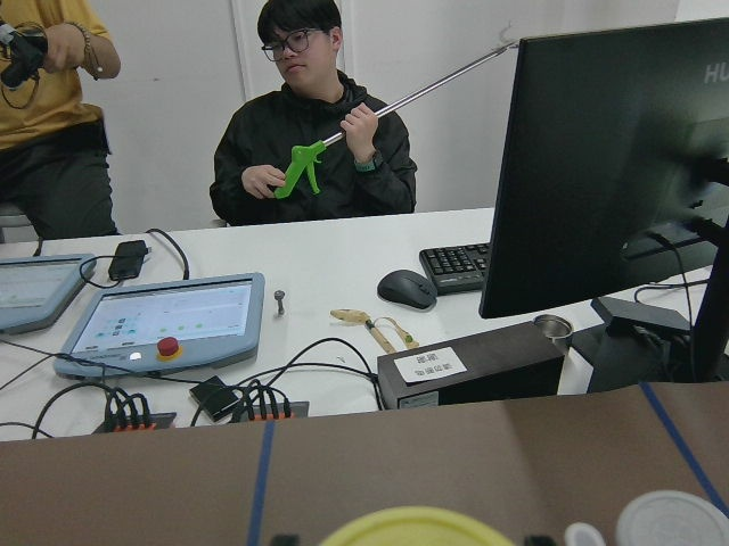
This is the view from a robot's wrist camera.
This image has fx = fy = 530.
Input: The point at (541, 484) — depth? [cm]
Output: 47.5 cm
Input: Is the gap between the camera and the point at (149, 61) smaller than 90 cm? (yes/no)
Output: no
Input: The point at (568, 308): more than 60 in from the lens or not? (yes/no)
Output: no
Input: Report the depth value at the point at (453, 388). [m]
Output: 0.641 m
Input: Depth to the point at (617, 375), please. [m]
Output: 0.679 m
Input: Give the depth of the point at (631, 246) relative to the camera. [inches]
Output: 24.8 in
